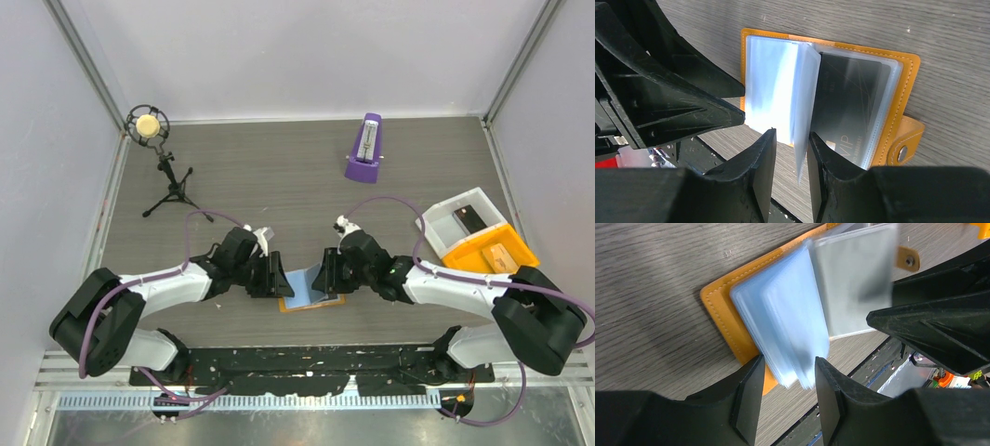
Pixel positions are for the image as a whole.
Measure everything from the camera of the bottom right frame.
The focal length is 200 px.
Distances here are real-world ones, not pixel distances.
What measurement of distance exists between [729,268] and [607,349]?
7.1 cm

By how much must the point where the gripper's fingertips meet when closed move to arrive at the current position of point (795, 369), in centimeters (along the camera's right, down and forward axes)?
(0.6, 1.0, 1.7)

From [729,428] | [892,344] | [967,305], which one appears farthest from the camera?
[892,344]

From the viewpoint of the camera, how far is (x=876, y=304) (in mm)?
170

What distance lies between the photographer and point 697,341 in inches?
4.70

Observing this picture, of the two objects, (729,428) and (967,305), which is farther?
(967,305)

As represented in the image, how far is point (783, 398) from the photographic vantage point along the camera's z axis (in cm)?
19.9

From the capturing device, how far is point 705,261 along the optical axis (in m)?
0.106

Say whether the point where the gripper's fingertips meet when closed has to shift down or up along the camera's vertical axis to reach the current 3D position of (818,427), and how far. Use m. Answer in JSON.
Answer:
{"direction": "down", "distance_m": 0.111}

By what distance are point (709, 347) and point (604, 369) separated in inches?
1.93

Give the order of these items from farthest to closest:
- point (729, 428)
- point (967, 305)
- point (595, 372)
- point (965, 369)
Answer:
point (965, 369), point (967, 305), point (595, 372), point (729, 428)

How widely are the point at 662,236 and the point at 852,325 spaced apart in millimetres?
150

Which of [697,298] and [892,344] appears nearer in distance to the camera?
[697,298]

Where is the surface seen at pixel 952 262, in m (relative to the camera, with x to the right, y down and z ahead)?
(0.117, -0.053, 0.145)

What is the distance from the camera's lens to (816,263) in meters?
0.148

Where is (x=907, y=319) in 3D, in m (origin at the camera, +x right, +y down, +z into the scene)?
(0.083, -0.011, 0.144)

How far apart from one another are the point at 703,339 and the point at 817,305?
0.294ft

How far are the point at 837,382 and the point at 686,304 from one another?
0.088 meters

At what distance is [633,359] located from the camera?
3.97 inches

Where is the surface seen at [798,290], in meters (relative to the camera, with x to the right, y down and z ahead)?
(0.004, -0.032, 0.143)

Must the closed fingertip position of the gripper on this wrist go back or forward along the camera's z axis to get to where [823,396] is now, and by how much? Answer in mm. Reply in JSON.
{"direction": "back", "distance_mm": 44}

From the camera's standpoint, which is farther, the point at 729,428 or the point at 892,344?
the point at 892,344

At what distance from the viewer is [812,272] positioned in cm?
15.1

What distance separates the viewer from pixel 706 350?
4.94 inches

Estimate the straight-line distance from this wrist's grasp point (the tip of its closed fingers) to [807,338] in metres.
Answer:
0.026

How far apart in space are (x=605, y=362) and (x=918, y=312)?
0.595 ft

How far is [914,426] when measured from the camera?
0.034 metres
